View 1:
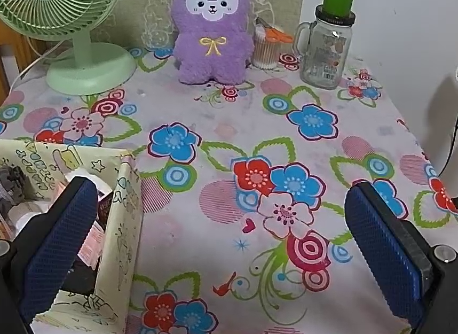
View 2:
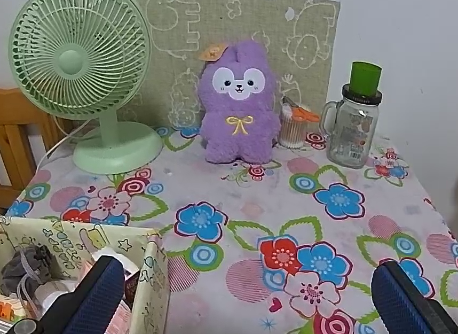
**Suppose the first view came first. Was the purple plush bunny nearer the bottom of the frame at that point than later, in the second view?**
no

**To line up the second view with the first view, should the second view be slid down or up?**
up

